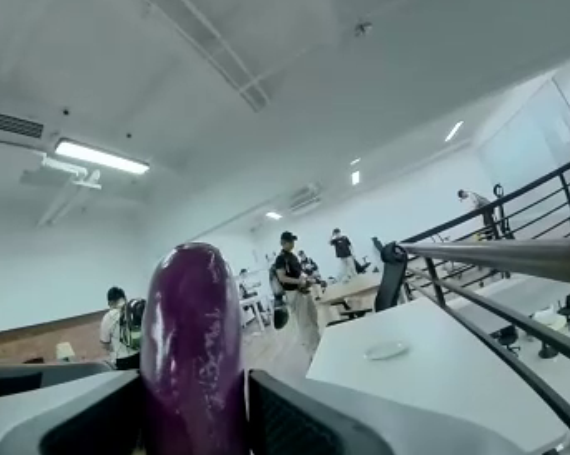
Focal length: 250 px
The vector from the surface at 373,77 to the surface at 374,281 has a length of 8.3 ft.
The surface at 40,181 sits 7.0 ft from the camera.
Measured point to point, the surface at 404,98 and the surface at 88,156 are 12.2 ft apart.
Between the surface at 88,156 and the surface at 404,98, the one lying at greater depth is the surface at 404,98.
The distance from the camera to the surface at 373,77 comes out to 10.3 ft.
